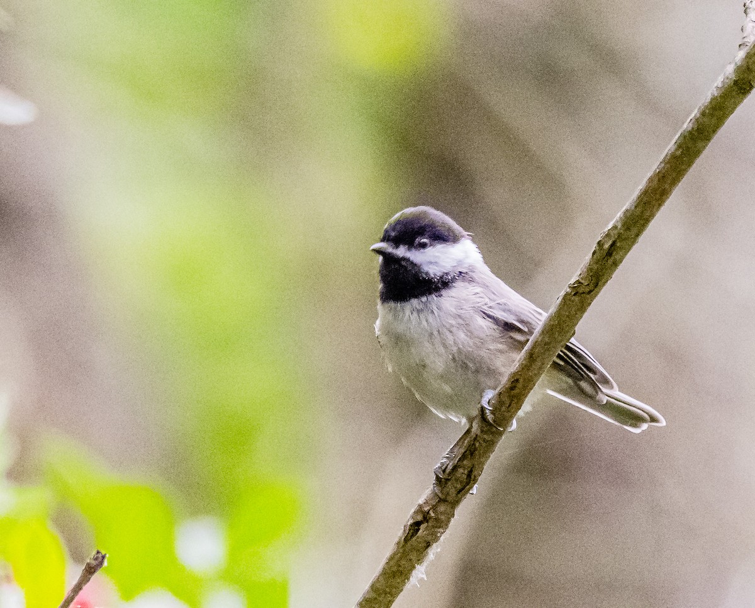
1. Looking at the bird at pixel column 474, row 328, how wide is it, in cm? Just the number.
4.3
